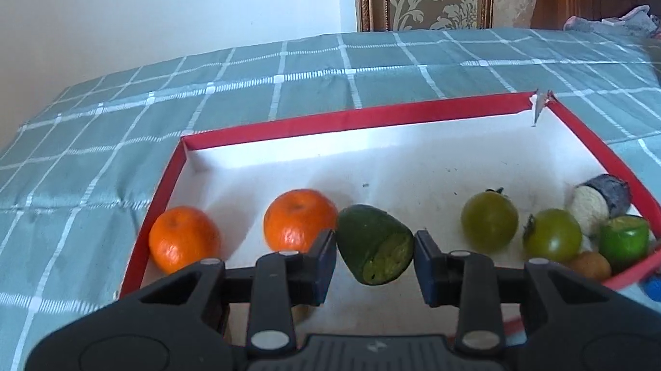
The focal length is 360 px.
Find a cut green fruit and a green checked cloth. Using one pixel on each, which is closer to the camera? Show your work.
Cut green fruit: at (373, 241), depth: about 14.0 cm
Green checked cloth: at (81, 170), depth: about 28.1 cm
Comparison: 14.0 < 28.1
Answer: cut green fruit
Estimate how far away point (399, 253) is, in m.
0.141
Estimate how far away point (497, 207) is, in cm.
19.4
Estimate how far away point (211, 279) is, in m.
0.081
